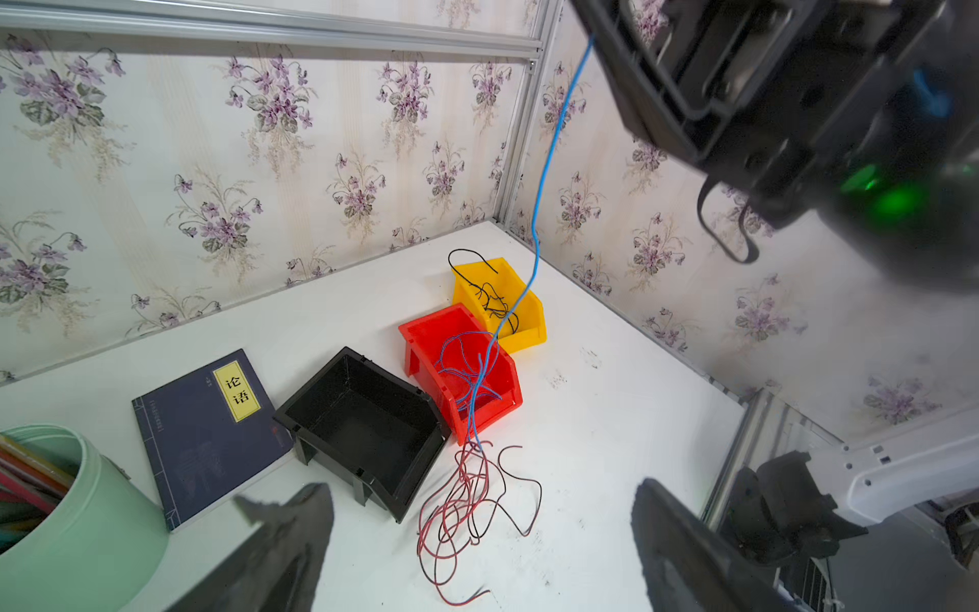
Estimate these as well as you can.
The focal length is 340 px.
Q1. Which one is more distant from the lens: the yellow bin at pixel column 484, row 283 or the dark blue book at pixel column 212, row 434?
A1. the yellow bin

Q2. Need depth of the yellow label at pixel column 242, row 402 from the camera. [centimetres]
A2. approximately 46.2 cm

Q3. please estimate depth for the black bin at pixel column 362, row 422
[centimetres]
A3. approximately 48.3 cm

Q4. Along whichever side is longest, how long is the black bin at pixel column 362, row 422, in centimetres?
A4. approximately 18.4 cm

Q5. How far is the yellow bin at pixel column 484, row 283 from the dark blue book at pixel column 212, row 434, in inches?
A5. approximately 18.6 in

